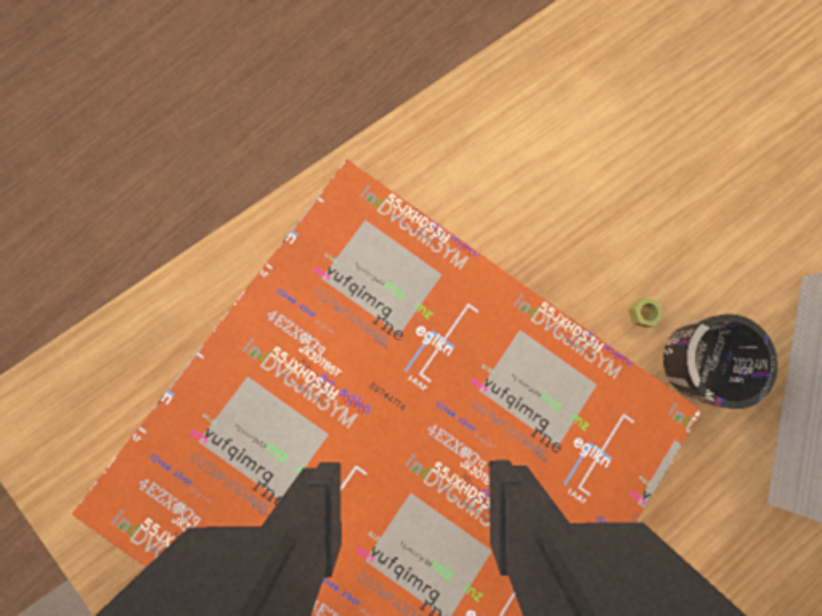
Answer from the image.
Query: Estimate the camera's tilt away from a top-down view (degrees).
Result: 8
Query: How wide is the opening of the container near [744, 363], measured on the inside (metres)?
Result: 0.036
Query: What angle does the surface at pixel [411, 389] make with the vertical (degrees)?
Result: 90
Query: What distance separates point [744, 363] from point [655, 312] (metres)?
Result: 0.048
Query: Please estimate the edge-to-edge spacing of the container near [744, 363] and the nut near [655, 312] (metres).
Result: 0.010
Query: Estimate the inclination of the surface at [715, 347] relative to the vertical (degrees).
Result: 90
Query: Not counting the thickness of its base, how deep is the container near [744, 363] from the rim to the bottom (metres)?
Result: 0.020
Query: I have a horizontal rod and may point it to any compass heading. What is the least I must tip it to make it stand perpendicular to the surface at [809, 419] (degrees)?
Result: 0
